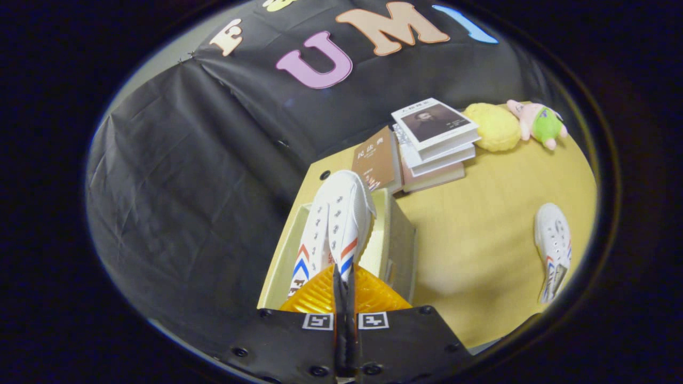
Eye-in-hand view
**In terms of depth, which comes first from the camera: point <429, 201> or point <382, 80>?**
It's point <429, 201>.

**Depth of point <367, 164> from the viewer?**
The camera is 49.5 cm from point <367, 164>.

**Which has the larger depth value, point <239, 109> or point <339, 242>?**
Point <239, 109>, I'd say.

